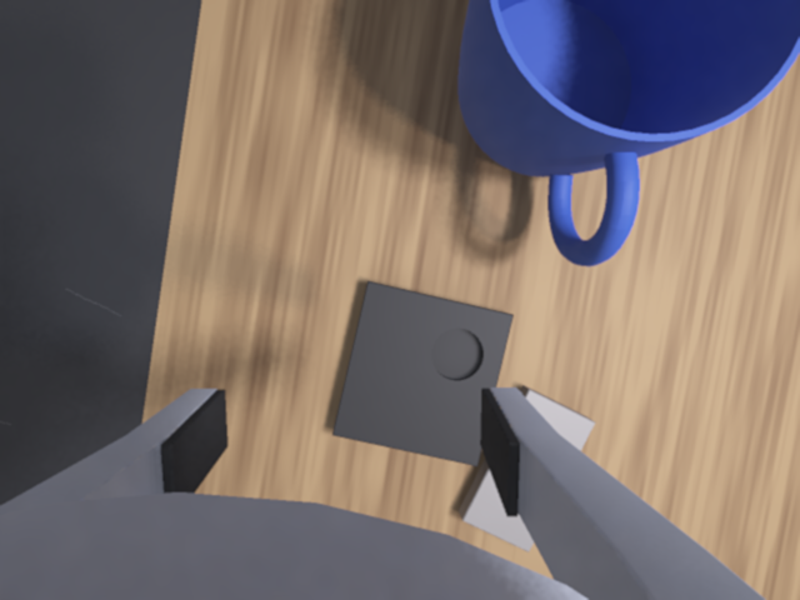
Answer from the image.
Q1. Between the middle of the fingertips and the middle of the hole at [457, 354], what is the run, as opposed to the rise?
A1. 0.043 m

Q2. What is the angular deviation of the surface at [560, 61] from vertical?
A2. 90°

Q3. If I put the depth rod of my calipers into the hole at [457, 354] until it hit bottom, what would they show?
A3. 0.004 m

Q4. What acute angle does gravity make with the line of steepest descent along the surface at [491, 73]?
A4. 2°

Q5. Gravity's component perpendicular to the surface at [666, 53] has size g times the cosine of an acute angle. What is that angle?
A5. 84°

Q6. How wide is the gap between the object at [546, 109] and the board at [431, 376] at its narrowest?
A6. 0.039 m

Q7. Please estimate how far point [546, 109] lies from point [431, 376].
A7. 0.131 m

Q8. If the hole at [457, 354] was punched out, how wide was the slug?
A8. 0.024 m

